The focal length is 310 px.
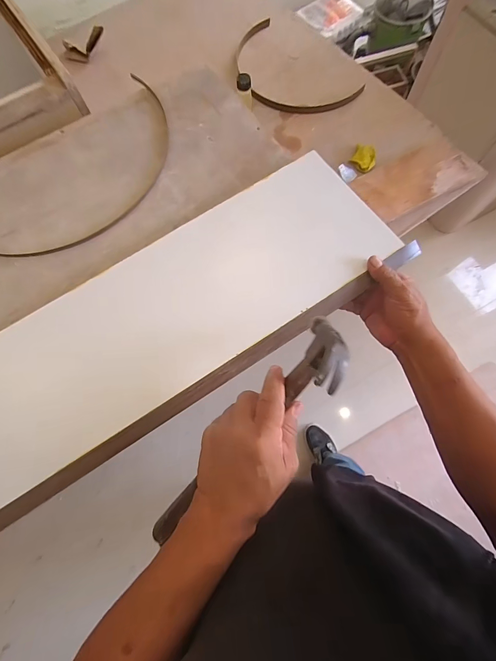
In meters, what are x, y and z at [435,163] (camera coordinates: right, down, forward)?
(0.458, -0.408, 0.767)

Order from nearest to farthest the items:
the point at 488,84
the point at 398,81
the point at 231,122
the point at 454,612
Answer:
1. the point at 454,612
2. the point at 231,122
3. the point at 488,84
4. the point at 398,81

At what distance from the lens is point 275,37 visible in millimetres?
955

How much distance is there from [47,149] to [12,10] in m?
0.469

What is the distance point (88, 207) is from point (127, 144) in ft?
0.448

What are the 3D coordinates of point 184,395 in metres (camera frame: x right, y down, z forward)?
(-0.080, 0.081, 0.396)

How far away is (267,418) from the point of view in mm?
285

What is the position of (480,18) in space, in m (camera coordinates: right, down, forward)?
(0.774, -1.039, 1.048)

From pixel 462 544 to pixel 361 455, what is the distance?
1.186 meters

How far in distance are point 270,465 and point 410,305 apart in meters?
0.269

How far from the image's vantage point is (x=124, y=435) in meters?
0.390

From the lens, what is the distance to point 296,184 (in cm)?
47.0

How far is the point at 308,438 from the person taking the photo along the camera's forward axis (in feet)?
4.187

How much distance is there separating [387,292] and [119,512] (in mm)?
1405

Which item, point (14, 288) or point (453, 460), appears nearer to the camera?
point (453, 460)

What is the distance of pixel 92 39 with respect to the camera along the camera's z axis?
941 millimetres

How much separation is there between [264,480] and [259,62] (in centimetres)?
112.1

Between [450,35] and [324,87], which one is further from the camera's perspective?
[450,35]

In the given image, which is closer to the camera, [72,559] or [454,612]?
[454,612]

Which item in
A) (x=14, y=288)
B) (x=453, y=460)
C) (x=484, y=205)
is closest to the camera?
(x=453, y=460)

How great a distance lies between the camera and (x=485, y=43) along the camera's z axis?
41.90 inches

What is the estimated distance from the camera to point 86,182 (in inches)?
20.43

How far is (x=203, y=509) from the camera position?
0.294 metres
